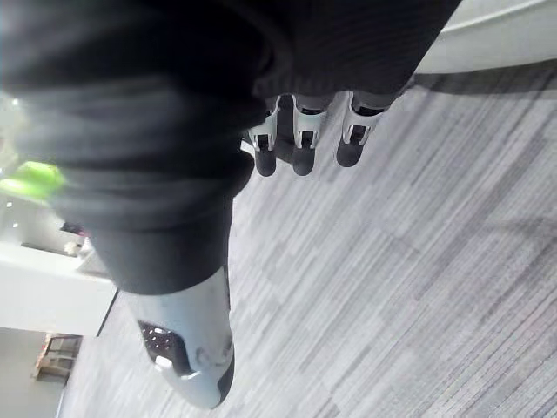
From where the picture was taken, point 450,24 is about 39.8 cm away.
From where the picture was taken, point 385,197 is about 79.4 cm away.
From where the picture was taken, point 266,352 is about 99.5 cm away.
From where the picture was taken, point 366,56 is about 6.3 cm away.
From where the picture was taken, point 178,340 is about 5.9 cm away.
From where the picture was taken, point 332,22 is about 5.1 cm away.
